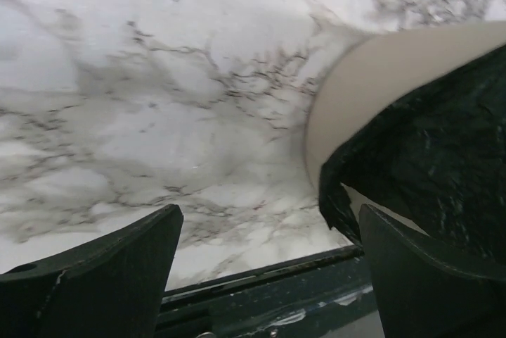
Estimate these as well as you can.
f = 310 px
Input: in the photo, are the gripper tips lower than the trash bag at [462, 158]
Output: Yes.
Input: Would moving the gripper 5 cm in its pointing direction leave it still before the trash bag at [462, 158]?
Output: No.
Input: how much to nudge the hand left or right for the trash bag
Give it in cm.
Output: 10.2 to the right
